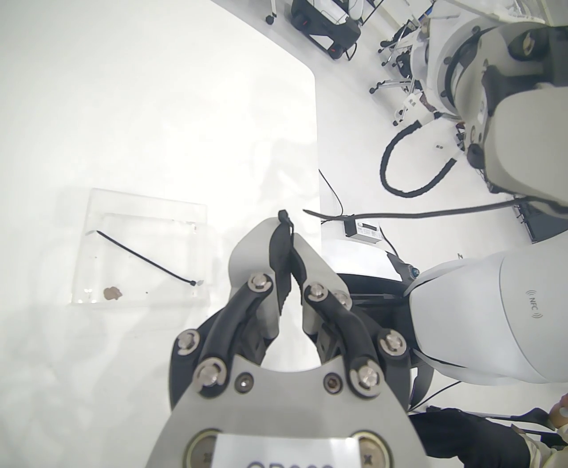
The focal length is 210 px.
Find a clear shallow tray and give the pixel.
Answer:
[102,208]

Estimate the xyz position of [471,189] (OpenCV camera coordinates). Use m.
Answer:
(2.762, -0.678, 3.105)

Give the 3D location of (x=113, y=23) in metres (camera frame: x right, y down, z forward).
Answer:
(-0.245, -0.293, 0.261)

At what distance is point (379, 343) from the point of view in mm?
72

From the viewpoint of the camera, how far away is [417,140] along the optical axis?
2.741 m

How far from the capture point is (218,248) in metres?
0.246

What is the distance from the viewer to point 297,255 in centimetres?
11.4

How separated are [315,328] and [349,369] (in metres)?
0.029

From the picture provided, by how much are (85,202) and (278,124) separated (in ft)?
1.007

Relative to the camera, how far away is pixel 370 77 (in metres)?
2.460

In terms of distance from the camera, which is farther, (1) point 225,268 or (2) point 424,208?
(2) point 424,208

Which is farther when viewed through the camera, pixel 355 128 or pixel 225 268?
pixel 355 128

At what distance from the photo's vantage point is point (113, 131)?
223 millimetres

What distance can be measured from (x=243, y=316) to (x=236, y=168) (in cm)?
25.9

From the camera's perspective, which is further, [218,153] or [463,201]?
[463,201]

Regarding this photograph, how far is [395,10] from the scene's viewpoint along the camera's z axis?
3338mm

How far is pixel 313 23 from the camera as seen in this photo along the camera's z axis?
5.920 ft
